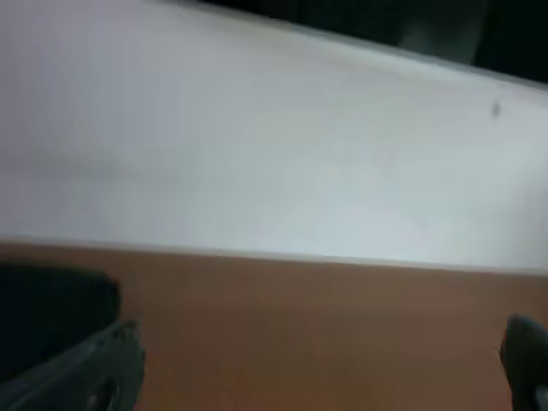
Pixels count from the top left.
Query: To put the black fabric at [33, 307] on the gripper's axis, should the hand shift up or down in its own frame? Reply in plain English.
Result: Move the gripper down.
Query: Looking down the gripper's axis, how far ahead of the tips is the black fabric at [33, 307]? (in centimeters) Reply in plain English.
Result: Around 20.5 cm to go.
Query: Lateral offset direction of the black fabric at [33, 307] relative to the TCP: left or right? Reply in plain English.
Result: Left, as far as I can tell.
